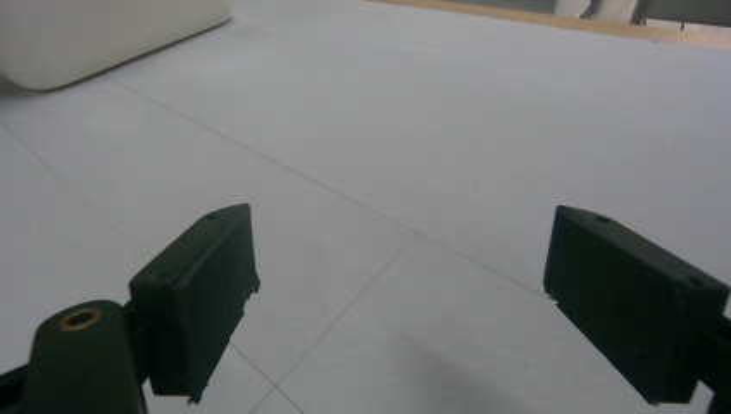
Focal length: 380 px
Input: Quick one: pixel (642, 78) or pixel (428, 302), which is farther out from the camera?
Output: pixel (642, 78)
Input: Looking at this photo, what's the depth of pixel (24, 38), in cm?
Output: 30.2 cm
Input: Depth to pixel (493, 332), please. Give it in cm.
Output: 14.6 cm
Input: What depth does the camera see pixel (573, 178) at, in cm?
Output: 20.7 cm
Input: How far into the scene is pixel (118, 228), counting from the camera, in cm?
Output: 20.5 cm
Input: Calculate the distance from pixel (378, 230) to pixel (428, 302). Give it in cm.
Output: 4.7 cm
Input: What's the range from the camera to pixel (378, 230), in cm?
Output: 18.9 cm
